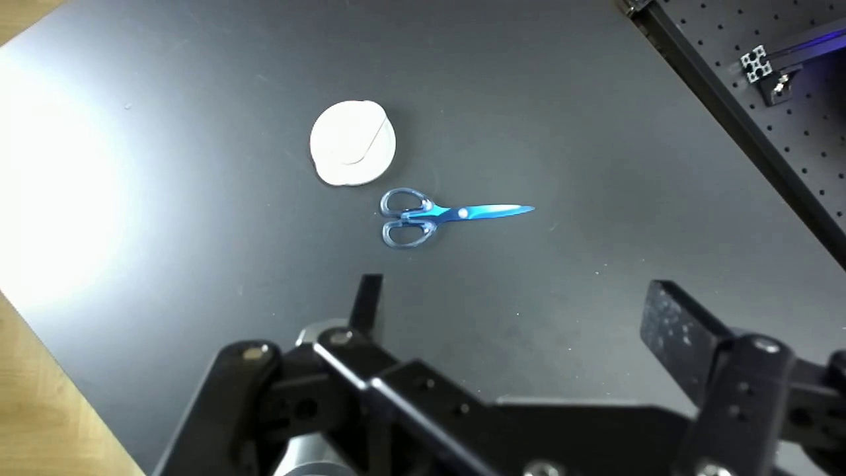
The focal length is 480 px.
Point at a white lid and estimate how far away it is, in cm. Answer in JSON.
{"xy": [353, 139], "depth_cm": 49.6}
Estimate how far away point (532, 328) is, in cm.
50.7
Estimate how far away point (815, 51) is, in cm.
52.1
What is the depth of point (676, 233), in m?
0.521
